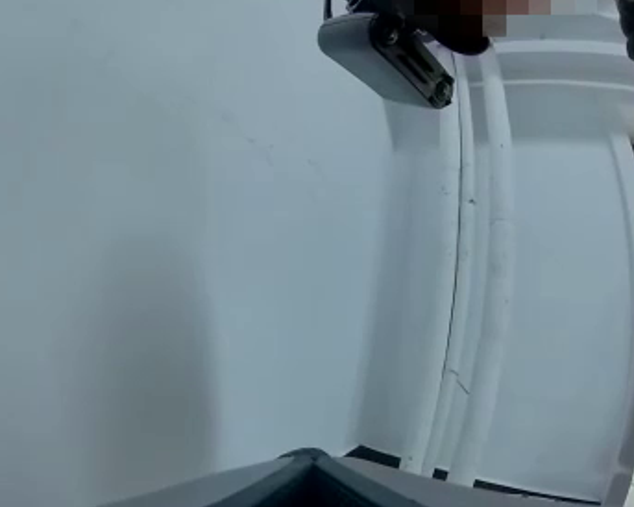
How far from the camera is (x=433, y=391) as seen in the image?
0.811m

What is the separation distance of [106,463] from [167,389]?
5.93 inches

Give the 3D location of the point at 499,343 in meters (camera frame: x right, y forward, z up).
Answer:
(0.582, 0.765, -0.256)

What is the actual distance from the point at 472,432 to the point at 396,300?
58.9cm

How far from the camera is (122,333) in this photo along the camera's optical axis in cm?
33.1

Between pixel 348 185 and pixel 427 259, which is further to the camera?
pixel 427 259

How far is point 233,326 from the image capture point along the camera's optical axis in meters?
0.506

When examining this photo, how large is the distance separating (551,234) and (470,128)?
530 millimetres

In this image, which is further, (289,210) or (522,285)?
(522,285)

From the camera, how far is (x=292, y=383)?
25.71 inches

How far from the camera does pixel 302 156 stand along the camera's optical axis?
0.729m

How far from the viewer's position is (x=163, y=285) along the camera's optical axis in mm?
394

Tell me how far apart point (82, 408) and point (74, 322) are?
0.119 meters

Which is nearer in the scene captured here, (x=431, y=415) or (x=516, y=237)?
(x=431, y=415)

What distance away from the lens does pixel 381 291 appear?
118.4 cm

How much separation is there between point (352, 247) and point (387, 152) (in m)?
0.622

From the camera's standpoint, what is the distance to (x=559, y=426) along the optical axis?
737 mm

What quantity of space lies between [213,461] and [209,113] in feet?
2.149

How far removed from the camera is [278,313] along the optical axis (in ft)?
2.039

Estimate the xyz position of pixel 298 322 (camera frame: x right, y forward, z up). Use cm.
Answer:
(-4.6, 68.6, -17.3)

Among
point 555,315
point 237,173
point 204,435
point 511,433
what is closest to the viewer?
point 204,435

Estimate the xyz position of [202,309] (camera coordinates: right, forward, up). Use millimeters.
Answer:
(-197, 451, -91)

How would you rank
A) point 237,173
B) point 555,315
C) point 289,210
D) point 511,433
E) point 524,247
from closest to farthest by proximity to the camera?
1. point 237,173
2. point 289,210
3. point 511,433
4. point 555,315
5. point 524,247
